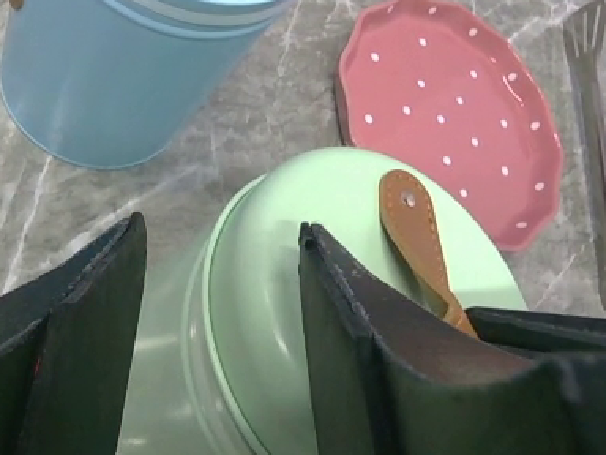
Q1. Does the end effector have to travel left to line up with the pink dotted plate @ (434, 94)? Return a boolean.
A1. False

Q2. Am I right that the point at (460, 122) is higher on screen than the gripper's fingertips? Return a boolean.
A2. True.

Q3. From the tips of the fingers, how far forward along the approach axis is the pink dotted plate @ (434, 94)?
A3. 24.1 cm.

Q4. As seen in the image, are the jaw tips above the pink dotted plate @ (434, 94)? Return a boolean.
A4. False.

